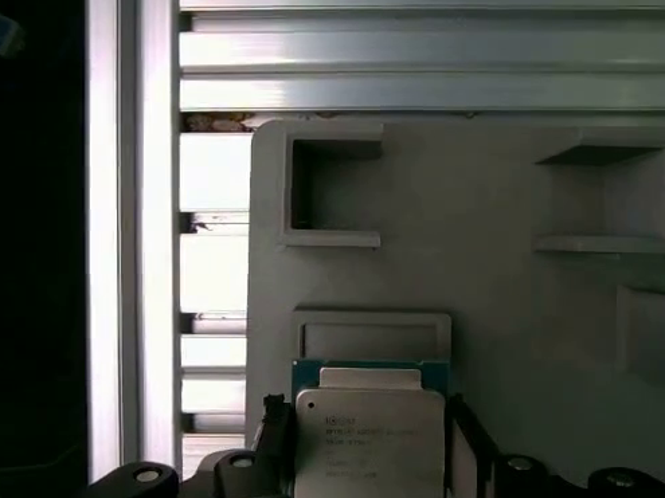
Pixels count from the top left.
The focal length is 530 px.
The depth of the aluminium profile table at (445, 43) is 207 millimetres.
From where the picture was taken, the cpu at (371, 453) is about 150 millimetres away.
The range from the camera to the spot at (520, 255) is 201 millimetres.
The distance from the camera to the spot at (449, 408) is 152 millimetres.
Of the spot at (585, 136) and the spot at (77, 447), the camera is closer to the spot at (585, 136).
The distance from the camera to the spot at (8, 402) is 1047 millimetres.
